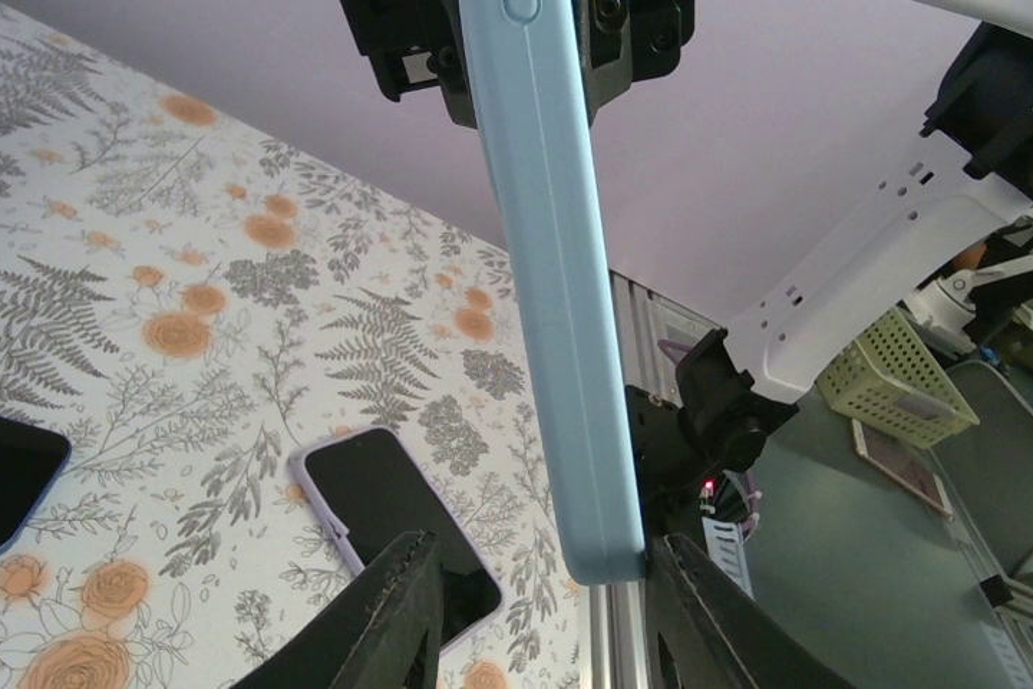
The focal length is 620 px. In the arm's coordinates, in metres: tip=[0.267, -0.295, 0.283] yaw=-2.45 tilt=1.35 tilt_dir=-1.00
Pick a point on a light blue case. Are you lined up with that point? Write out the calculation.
Light blue case: at (520, 39)
Spot straight below the gripper: (545, 567)
Error right in the picture: about -0.035 m
Error up in the picture: about 0.024 m
Picture right, in the arm's axes = (cos(yaw), sin(yaw)) = (cos(-2.45), sin(-2.45)) = (-0.770, -0.638)
Picture up, in the arm's axes = (-sin(yaw), cos(yaw)) = (0.638, -0.770)
Move = error right * picture right + error up * picture up = -0.035 * (-0.770, -0.638) + 0.024 * (0.638, -0.770) = (0.042, 0.004) m
New position = tip + move = (0.267, -0.295) + (0.042, 0.004) = (0.309, -0.291) m
Distance to move = sqrt(0.042^2 + 0.004^2) = 0.042 m
Lined up (within 0.02 m)? 0.042 >= 0.02, so no
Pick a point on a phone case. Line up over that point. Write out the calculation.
Phone case: at (339, 531)
Spot straight below the gripper: (545, 567)
Error right in the picture: about 0.003 m
Error up in the picture: about 0.159 m
Picture right, in the arm's axes = (cos(yaw), sin(yaw)) = (cos(-2.45), sin(-2.45)) = (-0.770, -0.638)
Picture up, in the arm's axes = (-sin(yaw), cos(yaw)) = (0.638, -0.770)
Move = error right * picture right + error up * picture up = 0.003 * (-0.770, -0.638) + 0.159 * (0.638, -0.770) = (0.099, -0.124) m
New position = tip + move = (0.267, -0.295) + (0.099, -0.124) = (0.366, -0.419) m
Distance to move = sqrt(0.099^2 + (-0.124)^2) = 0.159 m
Lined up before moving (within 0.02 m)? 0.159 >= 0.02, so no
